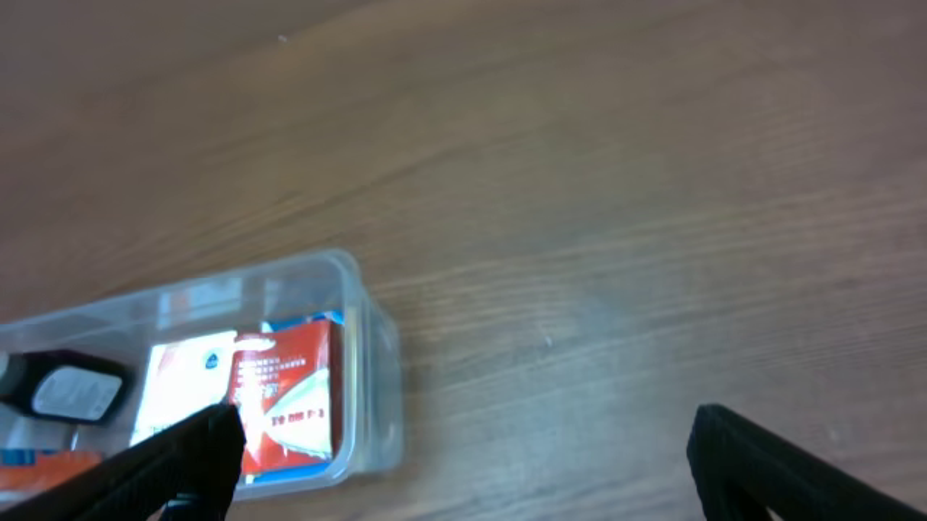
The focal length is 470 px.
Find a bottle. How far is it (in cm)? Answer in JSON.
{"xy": [65, 385], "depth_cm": 35.4}
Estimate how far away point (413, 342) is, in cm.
35.7
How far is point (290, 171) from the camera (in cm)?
46.9
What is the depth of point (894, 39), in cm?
36.1
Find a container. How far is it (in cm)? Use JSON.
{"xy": [304, 284], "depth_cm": 32.6}
